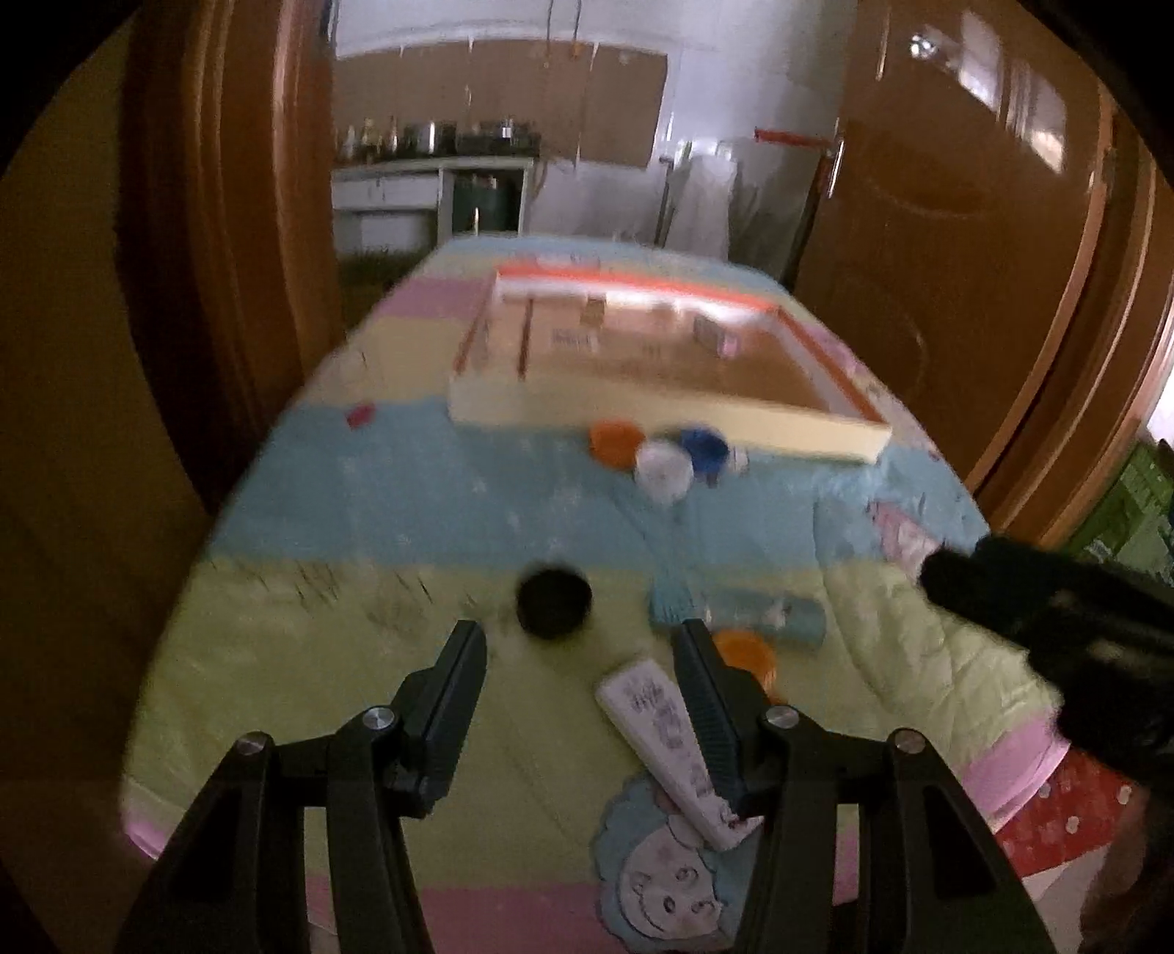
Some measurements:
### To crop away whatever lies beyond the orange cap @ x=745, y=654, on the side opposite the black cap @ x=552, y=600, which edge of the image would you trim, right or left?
right

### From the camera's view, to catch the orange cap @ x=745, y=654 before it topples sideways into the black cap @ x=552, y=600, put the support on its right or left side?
left

